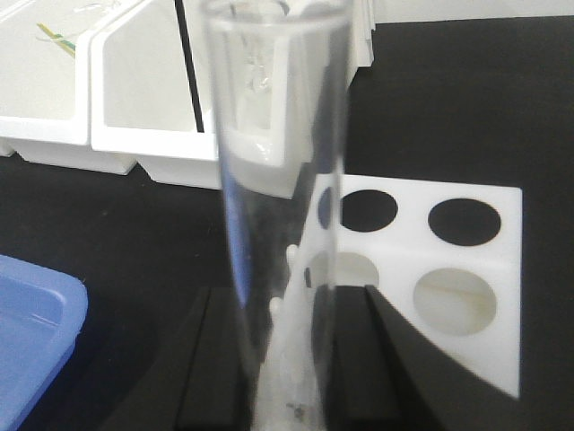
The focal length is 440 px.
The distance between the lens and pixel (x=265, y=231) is 0.077 m.
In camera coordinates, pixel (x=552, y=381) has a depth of 0.195 m.
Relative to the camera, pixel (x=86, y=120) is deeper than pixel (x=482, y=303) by 0.085 m.
